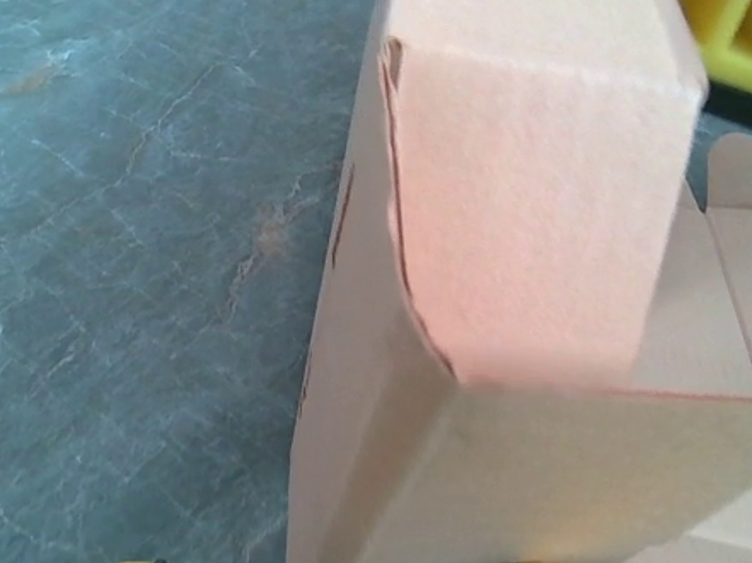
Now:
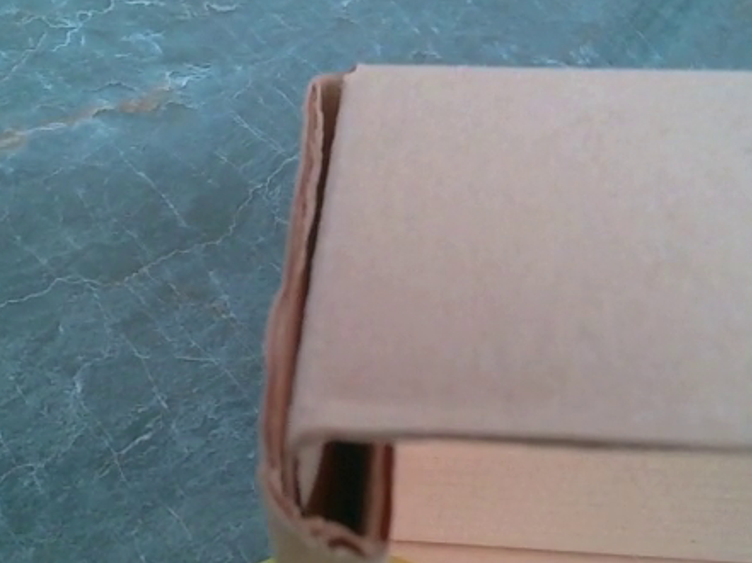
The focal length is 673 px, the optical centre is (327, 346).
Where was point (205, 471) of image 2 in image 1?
[129, 377]
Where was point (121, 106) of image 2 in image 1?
[9, 88]
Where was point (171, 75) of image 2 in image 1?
[52, 53]
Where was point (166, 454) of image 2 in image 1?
[90, 369]
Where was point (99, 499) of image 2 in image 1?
[31, 416]
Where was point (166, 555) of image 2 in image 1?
[100, 452]
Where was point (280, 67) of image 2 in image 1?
[159, 23]
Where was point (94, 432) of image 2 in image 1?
[19, 363]
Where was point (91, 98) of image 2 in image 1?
out of view
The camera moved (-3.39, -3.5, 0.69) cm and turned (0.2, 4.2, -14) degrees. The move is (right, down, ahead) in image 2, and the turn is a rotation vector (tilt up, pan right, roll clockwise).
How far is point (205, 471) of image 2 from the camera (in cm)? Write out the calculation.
Same point in image 1: (129, 377)
Lens distortion: small
With the camera's turn undone = (129, 377) rotated by (-0.2, -4.2, 14) degrees = (73, 324)
Shift in y = 324 − 471 = -147 px
Pixels from centre = 324 − 346 = -22 px
Depth = (focal length × move down − pixels from centre × move ahead) ÷ shift = (673 × (-3.5) − (-22) × 0.69) ÷ (-147) = (-2355.5 − (-15.18)) ÷ (-147) = -2340.32 ÷ (-147) = 15.9 cm
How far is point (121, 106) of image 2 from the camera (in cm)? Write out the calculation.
Same point in image 1: (9, 88)
Lens distortion: small
With the camera's turn undone = (9, 88) rotated by (-0.2, -4.2, 14) degrees = (23, 4)
Shift in y = 4 − 106 = -102 px
Pixels from centre = 4 − 346 = -342 px
Depth = (focal length × move down − pixels from centre × move ahead) ÷ shift = (673 × (-3.5) − (-342) × 0.69) ÷ (-102) = (-2355.5 − (-235.98)) ÷ (-102) = -2119.52 ÷ (-102) = 20.8 cm
